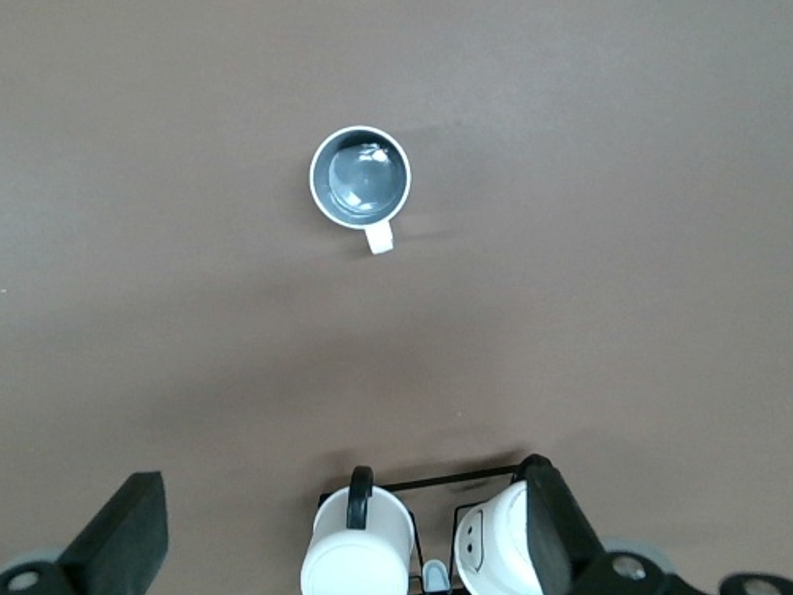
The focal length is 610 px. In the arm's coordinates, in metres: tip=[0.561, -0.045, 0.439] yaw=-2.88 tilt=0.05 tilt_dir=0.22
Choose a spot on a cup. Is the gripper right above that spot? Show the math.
Cup: at (356, 564)
Going straight down, the gripper lands at: (394, 266)
Offset right in the image ≈ -0.027 m
Offset up in the image ≈ -0.214 m
Image right, in the arm's axes = (cos(yaw), sin(yaw)) = (cos(-2.88), sin(-2.88)) = (-0.966, -0.259)
Image up, in the arm's axes = (-sin(yaw), cos(yaw)) = (0.259, -0.966)
Move = offset right × image right + offset up × image up = -0.027 × (-0.966, -0.259) + (-0.214) × (0.259, -0.966) = (-0.029, 0.214) m
Goal = tip + move = (0.561, -0.045) + (-0.029, 0.214) = (0.532, 0.169) m
Length of the move = √((-0.029)² + 0.214²) = 0.216 m
Lined up (within 0.02 m)? 0.216 ≥ 0.02, so no
